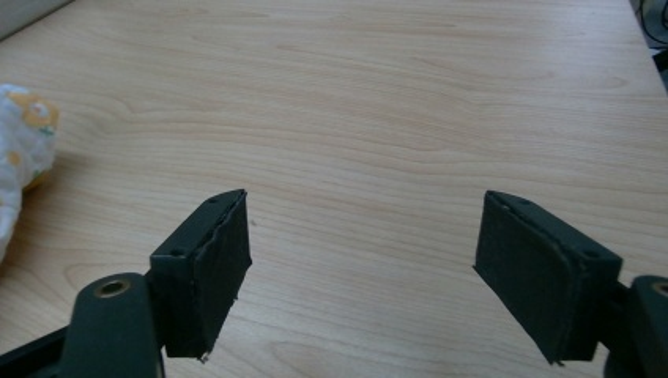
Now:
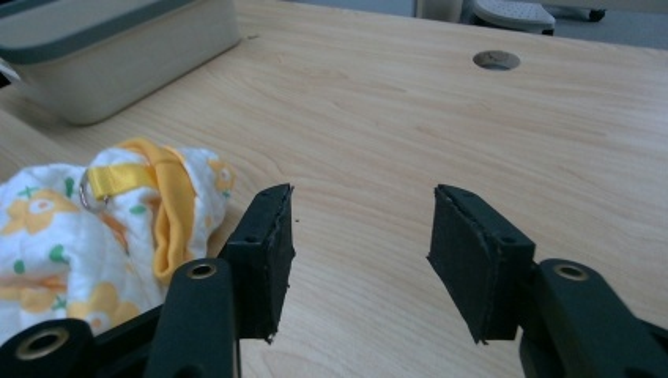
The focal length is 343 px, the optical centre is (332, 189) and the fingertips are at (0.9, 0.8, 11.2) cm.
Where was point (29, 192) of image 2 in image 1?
out of view
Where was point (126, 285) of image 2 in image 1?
out of view
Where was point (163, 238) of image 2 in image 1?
out of view
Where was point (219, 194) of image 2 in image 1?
[34, 131]
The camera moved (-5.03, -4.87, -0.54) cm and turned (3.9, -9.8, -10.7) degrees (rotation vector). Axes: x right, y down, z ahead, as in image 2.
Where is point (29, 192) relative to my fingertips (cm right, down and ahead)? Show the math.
In image 1: out of view, so can't triangulate
Depth by eye ≈ 16.4 cm
Right of the camera ≈ -14.7 cm
Down from the camera ≈ 0.1 cm
From the fingertips = (right, down, depth) − fingertips = (-14.7, 0.1, 16.4) − (0.9, 0.8, 11.2) = (-15.6, -0.7, 5.2) cm
Between the fingers? no
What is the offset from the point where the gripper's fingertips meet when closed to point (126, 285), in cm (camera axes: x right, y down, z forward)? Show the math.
In image 1: out of view, so can't triangulate
Depth by eye ≈ 15.5 cm
Right of the camera = (x − centre x) × depth ÷ focal length = (126 − 332) × 15.5 ÷ 343 = -9.3 cm
Down from the camera = (y − centre y) × depth ÷ focal length = (285 − 189) × 15.5 ÷ 343 = 4.3 cm
From the fingertips = (right, down, depth) − fingertips = (-9.3, 4.3, 15.5) − (0.9, 0.8, 11.2) = (-10.2, 3.5, 4.3) cm
Between the fingers? no
